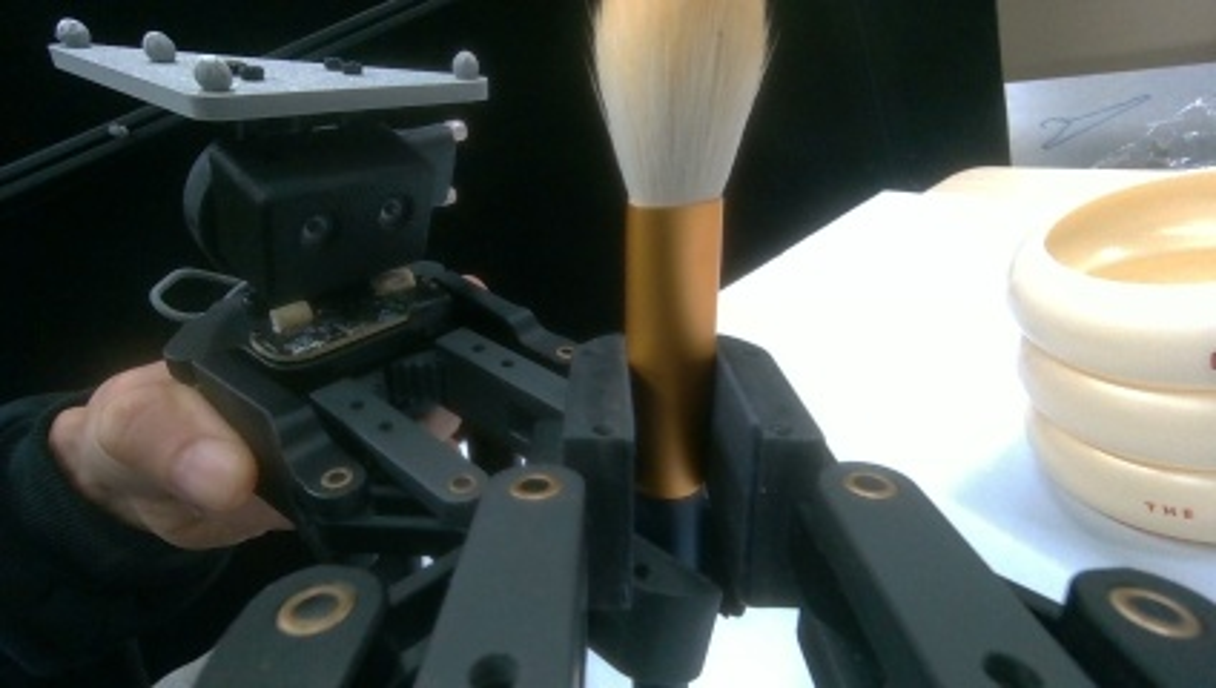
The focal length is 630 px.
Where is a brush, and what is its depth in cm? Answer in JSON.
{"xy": [681, 50], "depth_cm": 7.7}
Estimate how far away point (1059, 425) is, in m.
0.221
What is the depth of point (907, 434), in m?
0.307
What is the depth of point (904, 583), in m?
0.055
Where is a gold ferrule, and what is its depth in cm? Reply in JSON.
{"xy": [672, 236], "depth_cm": 8.7}
